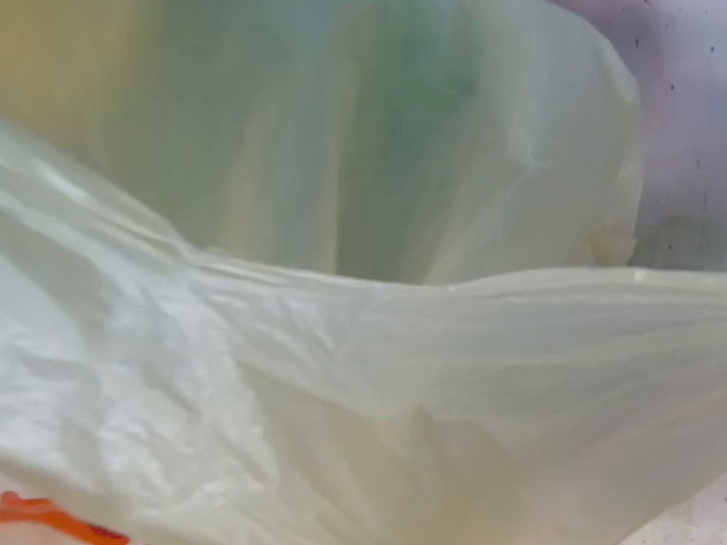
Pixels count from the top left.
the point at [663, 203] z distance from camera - 21 cm
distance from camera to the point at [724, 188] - 21 cm
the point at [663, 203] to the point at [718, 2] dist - 8 cm
